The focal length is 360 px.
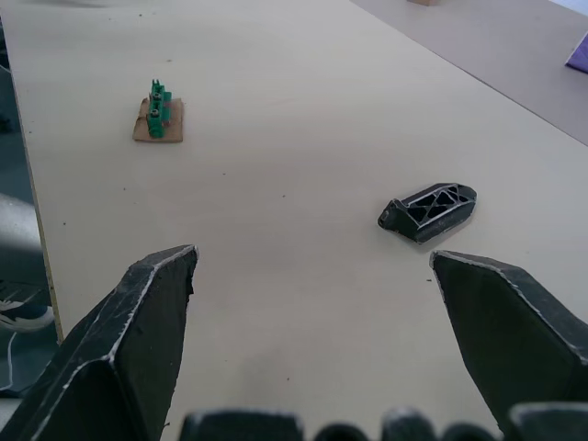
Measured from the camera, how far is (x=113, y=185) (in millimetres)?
194

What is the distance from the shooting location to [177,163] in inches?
8.34

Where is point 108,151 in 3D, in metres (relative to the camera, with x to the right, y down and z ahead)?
(-0.115, -0.044, 0.212)

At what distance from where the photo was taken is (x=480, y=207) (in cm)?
21.7

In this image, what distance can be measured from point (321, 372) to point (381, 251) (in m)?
0.074

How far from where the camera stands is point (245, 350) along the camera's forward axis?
132 millimetres

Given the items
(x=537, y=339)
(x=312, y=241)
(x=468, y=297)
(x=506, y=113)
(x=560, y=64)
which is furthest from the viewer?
(x=560, y=64)

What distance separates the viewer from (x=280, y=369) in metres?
0.131

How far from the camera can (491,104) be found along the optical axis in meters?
0.315

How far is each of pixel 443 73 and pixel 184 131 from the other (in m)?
0.254

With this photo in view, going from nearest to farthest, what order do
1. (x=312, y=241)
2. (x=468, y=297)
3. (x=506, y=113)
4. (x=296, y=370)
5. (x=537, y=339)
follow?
(x=537, y=339)
(x=468, y=297)
(x=296, y=370)
(x=312, y=241)
(x=506, y=113)

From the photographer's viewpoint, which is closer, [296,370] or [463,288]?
[463,288]

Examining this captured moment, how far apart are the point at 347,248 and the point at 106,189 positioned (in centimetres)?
13.2

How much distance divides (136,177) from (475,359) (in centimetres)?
18.5

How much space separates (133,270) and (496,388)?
80 mm

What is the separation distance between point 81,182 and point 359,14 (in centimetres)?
38.6

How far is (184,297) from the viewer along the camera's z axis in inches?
3.53

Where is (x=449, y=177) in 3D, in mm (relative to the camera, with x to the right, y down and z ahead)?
(96, -30, 232)

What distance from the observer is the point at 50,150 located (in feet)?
0.678

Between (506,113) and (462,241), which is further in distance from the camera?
(506,113)

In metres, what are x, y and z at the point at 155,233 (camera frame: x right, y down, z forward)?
(-0.070, 0.005, 0.174)

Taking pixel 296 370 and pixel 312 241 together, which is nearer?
pixel 296 370

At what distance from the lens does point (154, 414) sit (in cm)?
6.9
